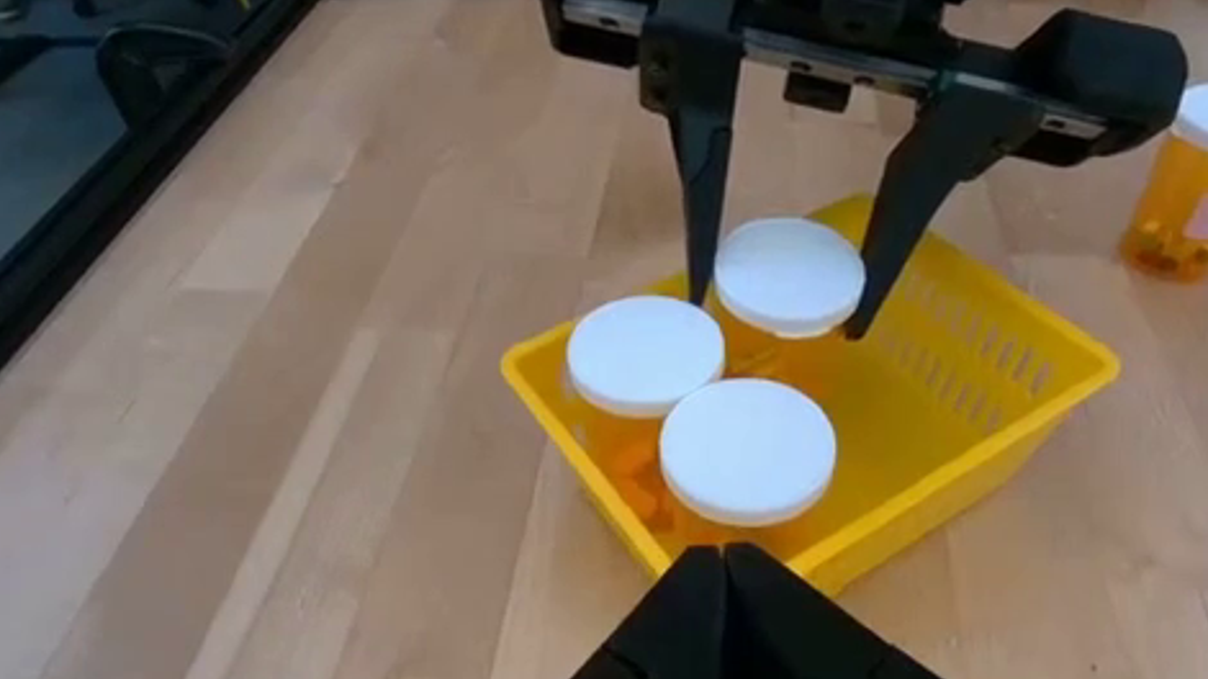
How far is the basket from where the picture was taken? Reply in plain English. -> Relative to the camera, the basket sits at a depth of 282 mm.
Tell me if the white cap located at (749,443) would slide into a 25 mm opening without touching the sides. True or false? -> false
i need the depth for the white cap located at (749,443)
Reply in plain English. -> Seen from the camera, the white cap located at (749,443) lies at a depth of 205 mm.
